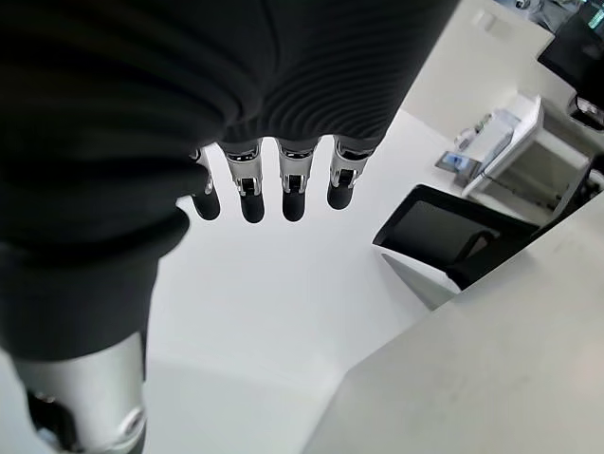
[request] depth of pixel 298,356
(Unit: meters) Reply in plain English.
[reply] The z-distance from the camera to pixel 298,356 is 0.677 m.
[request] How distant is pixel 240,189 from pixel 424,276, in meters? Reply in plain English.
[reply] Going straight from pixel 424,276 to pixel 240,189 covers 0.877 m.
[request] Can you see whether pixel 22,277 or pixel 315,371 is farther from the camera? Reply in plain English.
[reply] When pixel 22,277 and pixel 315,371 are compared by camera distance, the farther is pixel 315,371.
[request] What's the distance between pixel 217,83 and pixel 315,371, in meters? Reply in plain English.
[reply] Pixel 217,83 and pixel 315,371 are 0.717 m apart.
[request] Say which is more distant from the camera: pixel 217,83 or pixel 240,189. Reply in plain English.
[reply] Of the pair pixel 217,83 and pixel 240,189, the one farther out is pixel 240,189.
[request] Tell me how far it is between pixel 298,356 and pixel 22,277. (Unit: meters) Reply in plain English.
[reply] Taking depth into account, pixel 298,356 and pixel 22,277 are 0.698 m apart.
